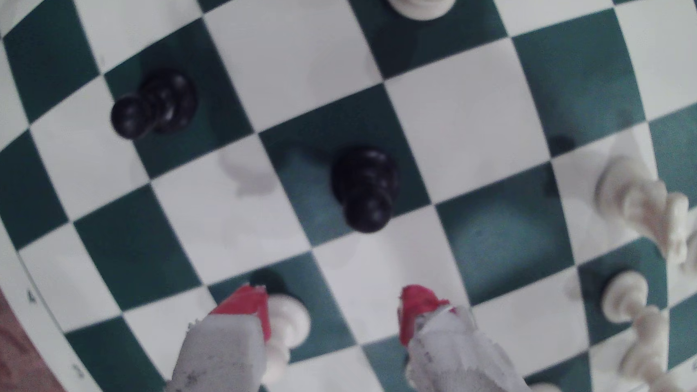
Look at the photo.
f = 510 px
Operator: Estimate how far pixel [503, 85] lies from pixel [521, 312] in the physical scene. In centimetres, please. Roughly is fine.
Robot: Approx. 7 cm
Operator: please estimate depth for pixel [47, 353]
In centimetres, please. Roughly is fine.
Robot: Approx. 17 cm
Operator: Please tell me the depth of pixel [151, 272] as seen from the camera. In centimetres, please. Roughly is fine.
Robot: Approx. 15 cm
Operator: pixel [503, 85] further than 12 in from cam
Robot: No
